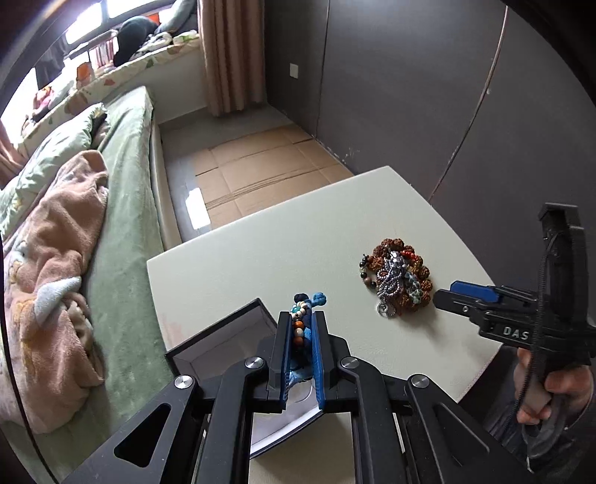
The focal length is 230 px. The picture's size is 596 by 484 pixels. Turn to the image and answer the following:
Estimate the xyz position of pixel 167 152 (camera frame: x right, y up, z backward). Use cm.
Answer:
(-81.8, 65.9, -113.2)

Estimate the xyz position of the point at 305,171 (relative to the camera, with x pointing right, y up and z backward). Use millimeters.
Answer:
(26, 417, -1035)

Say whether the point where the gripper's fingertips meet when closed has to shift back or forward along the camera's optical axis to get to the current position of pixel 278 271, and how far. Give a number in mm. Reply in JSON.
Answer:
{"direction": "forward", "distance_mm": 146}

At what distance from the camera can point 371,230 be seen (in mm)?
313

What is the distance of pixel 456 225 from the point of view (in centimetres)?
63.8

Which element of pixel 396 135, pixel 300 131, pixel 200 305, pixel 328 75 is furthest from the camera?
pixel 300 131

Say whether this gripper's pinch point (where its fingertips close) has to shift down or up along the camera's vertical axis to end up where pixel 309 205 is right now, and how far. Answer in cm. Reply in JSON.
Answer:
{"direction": "up", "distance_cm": 11.4}

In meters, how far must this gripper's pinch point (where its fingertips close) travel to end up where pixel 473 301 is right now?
0.148

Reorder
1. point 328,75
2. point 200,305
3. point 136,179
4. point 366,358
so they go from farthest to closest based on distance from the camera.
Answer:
point 328,75 > point 136,179 > point 200,305 > point 366,358

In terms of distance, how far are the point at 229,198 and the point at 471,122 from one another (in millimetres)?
945

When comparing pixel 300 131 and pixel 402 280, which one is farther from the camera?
pixel 300 131

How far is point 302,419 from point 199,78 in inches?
69.11

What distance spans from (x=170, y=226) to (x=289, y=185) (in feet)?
1.852

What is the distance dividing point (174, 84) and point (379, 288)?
1671 millimetres

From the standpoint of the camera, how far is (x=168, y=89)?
3.302ft

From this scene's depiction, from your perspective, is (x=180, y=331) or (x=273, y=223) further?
(x=273, y=223)

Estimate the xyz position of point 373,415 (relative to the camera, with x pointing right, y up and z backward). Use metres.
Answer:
(0.020, -0.043, -0.050)

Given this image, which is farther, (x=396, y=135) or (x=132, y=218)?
(x=396, y=135)

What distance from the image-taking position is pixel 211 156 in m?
1.098

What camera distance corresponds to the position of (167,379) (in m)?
0.204

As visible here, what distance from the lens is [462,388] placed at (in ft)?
0.643

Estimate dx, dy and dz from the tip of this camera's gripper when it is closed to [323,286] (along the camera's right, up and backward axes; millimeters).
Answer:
(27, 2, -139)

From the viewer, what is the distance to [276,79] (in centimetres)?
118.8

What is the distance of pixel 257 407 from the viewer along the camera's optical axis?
6.4 centimetres

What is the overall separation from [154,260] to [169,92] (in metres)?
1.495

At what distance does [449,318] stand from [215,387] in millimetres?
289

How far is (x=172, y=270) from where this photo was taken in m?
0.269
